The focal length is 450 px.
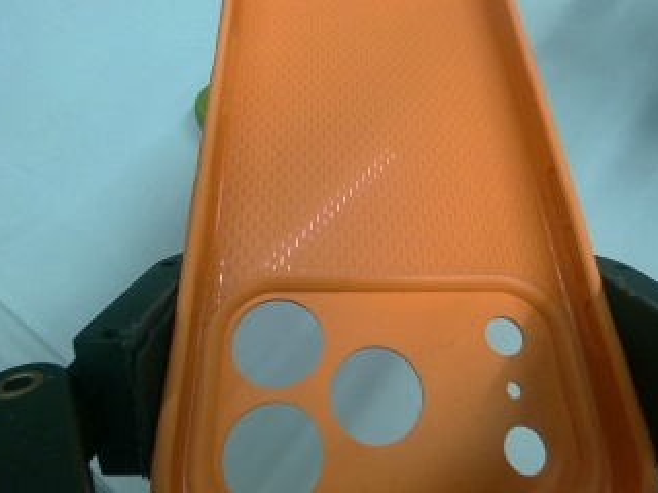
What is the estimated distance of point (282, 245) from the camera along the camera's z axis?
90 mm

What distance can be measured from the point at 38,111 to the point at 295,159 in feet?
0.688

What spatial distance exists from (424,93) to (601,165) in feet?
0.562

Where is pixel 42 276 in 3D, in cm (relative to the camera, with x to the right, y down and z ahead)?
(-13.1, 1.4, 20.9)

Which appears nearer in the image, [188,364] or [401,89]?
[188,364]

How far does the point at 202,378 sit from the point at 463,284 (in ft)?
0.170

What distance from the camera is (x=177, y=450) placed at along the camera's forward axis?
6.9 centimetres

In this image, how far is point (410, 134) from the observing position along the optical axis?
0.104 meters

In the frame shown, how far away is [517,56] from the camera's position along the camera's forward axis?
0.118 meters

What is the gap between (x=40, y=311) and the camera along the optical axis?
0.203 metres

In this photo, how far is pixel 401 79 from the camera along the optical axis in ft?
0.379

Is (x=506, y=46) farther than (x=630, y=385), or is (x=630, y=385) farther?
(x=506, y=46)

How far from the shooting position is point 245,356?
0.196 m

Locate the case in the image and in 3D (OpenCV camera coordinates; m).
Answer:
(385, 206), at (0.012, -0.009, 0.095)

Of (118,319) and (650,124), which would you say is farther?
(650,124)

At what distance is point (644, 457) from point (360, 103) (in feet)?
0.295

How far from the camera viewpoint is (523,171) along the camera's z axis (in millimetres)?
103

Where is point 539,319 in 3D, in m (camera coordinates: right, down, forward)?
(0.041, 0.014, 0.085)
